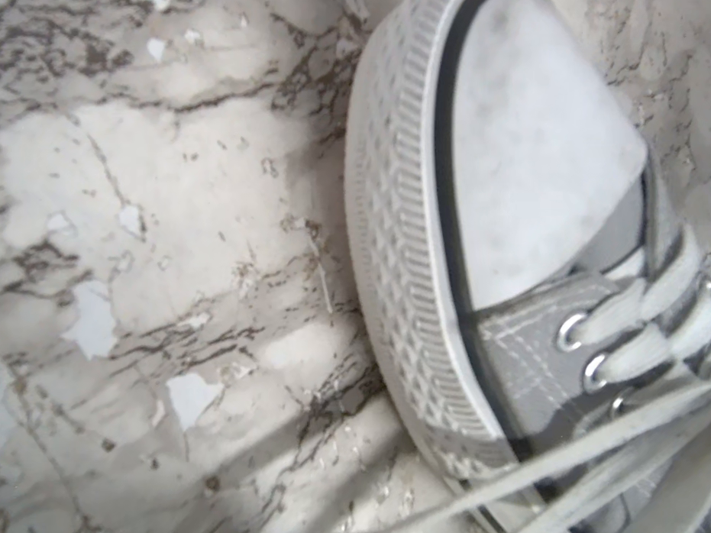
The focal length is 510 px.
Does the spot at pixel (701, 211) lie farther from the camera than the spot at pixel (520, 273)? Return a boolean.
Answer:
true
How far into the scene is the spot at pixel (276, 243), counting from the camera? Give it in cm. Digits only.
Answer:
11.5
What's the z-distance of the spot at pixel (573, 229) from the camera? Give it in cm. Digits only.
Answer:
10.4
